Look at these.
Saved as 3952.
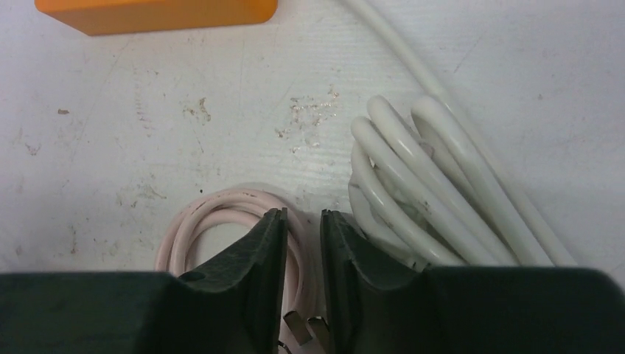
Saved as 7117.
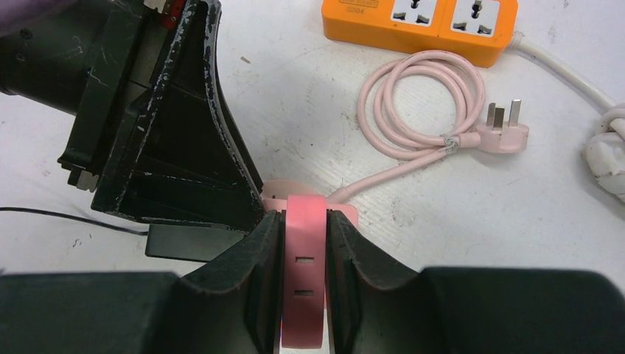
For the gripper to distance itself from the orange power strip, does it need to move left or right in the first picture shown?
right
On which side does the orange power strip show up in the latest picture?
right
